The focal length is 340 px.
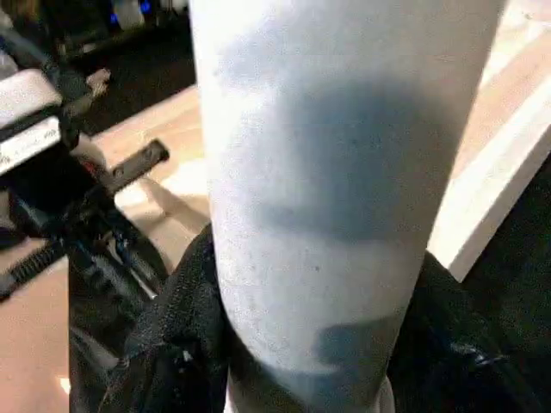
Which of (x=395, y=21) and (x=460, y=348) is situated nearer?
(x=395, y=21)

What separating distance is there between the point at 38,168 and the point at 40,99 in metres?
0.033

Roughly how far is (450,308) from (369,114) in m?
0.048

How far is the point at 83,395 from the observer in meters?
0.177

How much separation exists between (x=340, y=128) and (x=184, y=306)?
4.7 centimetres

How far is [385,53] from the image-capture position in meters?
0.038

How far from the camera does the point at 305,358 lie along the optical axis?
0.066 metres

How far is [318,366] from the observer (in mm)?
67

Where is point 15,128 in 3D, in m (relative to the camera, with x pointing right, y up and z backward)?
(-0.119, 0.038, -0.156)

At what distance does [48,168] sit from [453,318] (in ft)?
0.606

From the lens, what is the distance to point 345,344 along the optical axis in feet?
0.211

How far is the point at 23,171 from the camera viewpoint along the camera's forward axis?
16.2 centimetres

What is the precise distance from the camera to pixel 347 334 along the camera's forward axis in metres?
0.063

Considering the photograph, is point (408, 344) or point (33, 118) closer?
point (408, 344)

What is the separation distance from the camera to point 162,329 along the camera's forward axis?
63 mm

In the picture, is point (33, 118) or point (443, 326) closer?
point (443, 326)

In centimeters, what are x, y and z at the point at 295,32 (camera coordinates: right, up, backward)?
(0.2, 2.0, -3.8)

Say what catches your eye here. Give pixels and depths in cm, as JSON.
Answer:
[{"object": "leg", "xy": [328, 173], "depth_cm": 4.5}]
